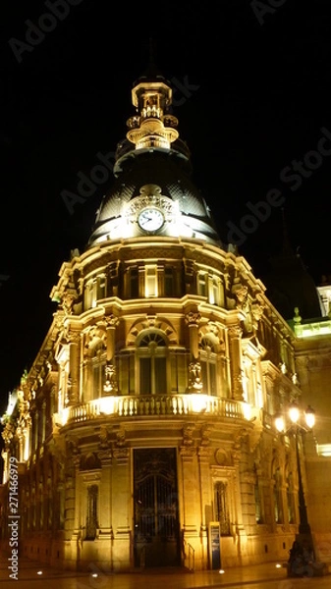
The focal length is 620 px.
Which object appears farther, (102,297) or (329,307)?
(329,307)

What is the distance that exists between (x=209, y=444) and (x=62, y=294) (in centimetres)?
1181

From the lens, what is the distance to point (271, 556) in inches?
1271

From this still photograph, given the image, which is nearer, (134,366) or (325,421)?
(134,366)

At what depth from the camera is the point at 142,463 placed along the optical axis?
2839cm

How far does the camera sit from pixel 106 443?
28641 millimetres

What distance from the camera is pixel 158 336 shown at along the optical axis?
1209 inches

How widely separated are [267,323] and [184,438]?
1545 cm

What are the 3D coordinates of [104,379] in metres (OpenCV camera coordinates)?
(-2.97, 4.14, 30.34)

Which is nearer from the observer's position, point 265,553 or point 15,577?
point 15,577

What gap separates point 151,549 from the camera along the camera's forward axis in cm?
2708

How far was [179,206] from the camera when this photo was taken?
114 feet

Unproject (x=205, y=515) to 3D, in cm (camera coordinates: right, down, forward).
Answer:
(180, 991, 2784)

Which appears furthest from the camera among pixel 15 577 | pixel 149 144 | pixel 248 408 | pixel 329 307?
pixel 329 307

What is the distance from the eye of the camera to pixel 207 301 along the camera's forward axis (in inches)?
1239

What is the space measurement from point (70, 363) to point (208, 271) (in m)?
8.69

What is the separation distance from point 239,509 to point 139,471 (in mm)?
5394

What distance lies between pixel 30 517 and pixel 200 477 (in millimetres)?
19226

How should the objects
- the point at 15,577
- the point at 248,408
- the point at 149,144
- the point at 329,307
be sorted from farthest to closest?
the point at 329,307 → the point at 149,144 → the point at 248,408 → the point at 15,577

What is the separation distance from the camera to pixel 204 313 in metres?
31.6

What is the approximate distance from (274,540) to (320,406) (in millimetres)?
14881

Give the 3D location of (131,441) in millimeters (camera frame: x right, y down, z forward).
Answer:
(-1570, 6705, 28422)

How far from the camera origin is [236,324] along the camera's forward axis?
3241 cm
